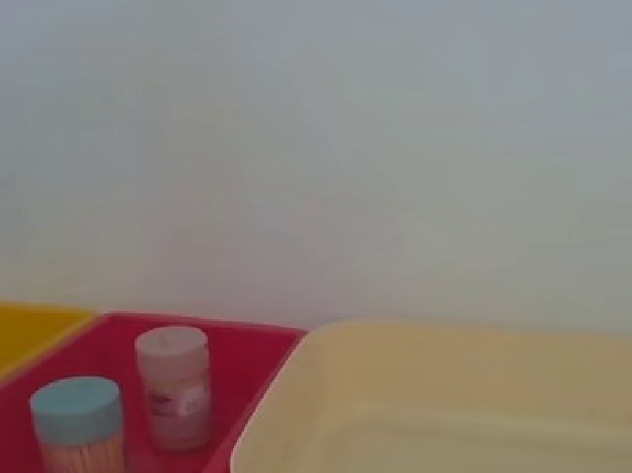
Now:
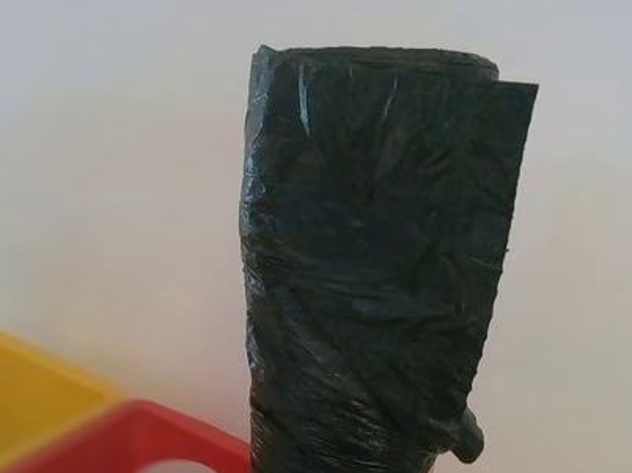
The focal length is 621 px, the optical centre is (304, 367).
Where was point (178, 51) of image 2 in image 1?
[24, 21]
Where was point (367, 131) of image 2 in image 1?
moved
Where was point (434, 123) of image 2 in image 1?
moved
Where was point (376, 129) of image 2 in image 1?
moved
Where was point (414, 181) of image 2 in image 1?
moved
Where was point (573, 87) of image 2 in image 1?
out of view
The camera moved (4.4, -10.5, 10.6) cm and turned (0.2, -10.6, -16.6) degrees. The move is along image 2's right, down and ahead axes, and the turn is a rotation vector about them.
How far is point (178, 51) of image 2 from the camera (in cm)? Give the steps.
In image 1: (24, 21)
Lens distortion: small
With the camera's turn undone = (24, 21) rotated by (-0.2, 10.6, 16.6) degrees = (254, -6)
Shift in x = 254 - 178 = 76 px
Pixels from centre = 254 - 304 = -50 px
Depth = (focal length × move right - pixels from centre × move ahead) / shift = (621 × 4.4 - (-50) × 10.6) / 76 = (2732.4 - (-530)) / 76 = 3262.4 / 76 = 42.9 cm
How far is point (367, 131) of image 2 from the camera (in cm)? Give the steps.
In image 1: it moved, so can't triangulate
Depth by eye ≈ 9.7 cm
